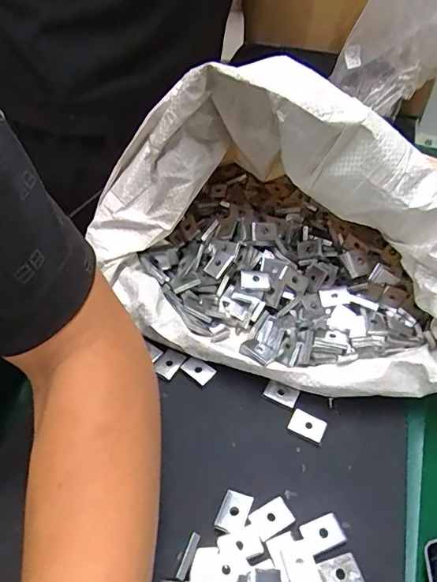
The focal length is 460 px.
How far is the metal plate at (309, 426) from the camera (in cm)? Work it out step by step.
Endpoints: (290, 418), (324, 434)
Real size ≈ 3.0 cm
Size in pixels = √((324 - 290)² + (434 - 418)²) = 38 px
Distance from the camera = focal length · real size / size in pixels = 460 · 3.0 / 38 = 36.3 cm
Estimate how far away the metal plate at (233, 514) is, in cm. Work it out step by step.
Endpoints: (241, 493), (225, 533)
Real size ≈ 3.1 cm
Size in pixels = √((241 - 225)² + (533 - 493)²) = 43 px
Distance from the camera = focal length · real size / size in pixels = 460 · 3.1 / 43 = 33.2 cm
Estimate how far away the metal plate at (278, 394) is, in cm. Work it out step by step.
Endpoints: (265, 387), (296, 400)
Real size ≈ 2.9 cm
Size in pixels = √((296 - 265)² + (400 - 387)²) = 34 px
Distance from the camera = focal length · real size / size in pixels = 460 · 2.9 / 34 = 39.2 cm
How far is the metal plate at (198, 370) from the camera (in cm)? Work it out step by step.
Endpoints: (186, 360), (211, 379)
Real size ≈ 2.8 cm
Size in pixels = √((211 - 186)² + (379 - 360)²) = 31 px
Distance from the camera = focal length · real size / size in pixels = 460 · 2.8 / 31 = 41.5 cm
